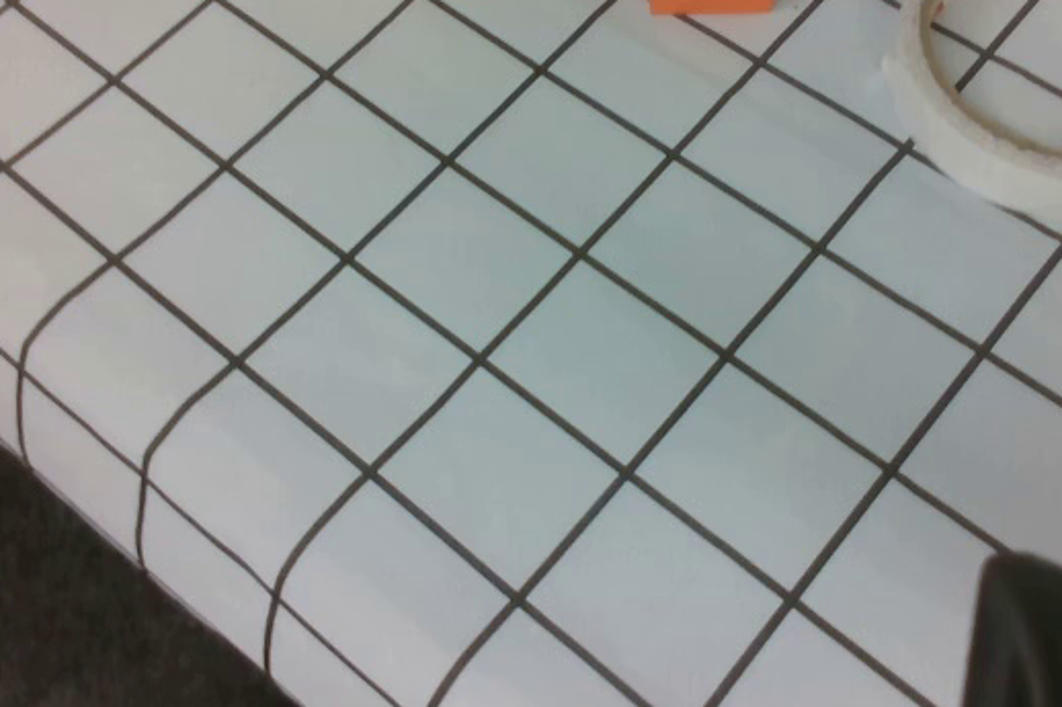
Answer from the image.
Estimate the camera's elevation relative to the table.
28.5 cm
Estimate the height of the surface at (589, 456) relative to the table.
0.0 cm
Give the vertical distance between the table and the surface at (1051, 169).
1.8 cm
